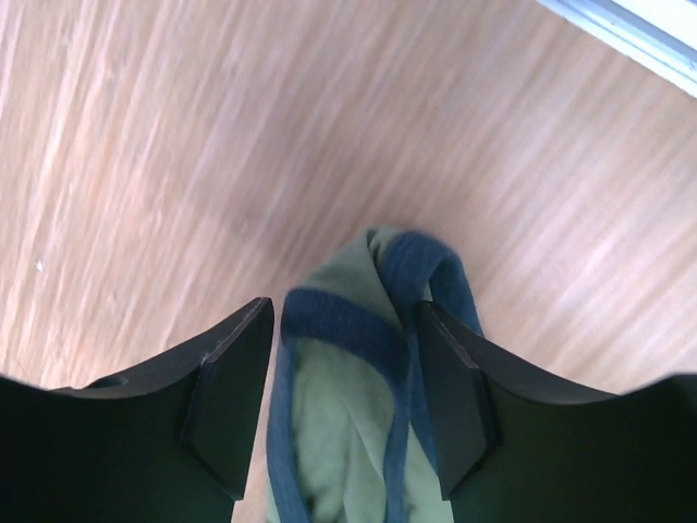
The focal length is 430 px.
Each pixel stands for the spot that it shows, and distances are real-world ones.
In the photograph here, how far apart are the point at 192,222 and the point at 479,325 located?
11.7 centimetres

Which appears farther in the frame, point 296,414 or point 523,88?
point 296,414

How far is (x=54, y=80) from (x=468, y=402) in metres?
0.189

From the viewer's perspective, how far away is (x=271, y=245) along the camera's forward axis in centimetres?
16.5

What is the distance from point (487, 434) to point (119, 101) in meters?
0.170

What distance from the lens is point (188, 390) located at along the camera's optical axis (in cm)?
7.6

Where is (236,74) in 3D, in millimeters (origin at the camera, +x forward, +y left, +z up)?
(149, 40, 66)

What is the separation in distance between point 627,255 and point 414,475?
11.6 cm

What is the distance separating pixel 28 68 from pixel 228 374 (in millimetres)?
158

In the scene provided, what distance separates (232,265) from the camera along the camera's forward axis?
0.562 ft

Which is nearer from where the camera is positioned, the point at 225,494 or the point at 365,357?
the point at 225,494

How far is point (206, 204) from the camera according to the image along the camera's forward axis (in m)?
0.166

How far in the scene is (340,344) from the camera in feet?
0.467

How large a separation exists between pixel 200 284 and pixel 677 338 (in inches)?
6.94

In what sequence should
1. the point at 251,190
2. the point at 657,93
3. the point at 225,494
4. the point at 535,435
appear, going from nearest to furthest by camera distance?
the point at 535,435, the point at 225,494, the point at 657,93, the point at 251,190

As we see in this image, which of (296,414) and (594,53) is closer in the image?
(594,53)

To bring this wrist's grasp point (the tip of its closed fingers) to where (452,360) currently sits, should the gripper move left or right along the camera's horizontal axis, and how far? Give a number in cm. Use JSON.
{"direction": "right", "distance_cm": 2.7}

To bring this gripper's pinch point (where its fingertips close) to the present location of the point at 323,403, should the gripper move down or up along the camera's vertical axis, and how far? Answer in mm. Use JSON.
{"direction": "down", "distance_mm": 40}

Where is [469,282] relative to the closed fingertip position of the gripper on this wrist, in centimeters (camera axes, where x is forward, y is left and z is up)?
(0.3, -4.5, 1.0)

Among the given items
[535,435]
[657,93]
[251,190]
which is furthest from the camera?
[251,190]

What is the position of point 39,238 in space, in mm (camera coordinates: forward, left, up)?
(189, 139, 10)

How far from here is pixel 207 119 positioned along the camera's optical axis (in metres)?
0.156

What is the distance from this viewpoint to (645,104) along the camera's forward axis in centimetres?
12.5

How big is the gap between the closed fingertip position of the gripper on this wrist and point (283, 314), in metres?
0.021

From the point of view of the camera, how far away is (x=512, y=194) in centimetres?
14.1

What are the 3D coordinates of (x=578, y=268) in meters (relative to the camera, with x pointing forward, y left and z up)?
(0.142, -0.077, -0.003)

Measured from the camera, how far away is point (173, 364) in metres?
0.087
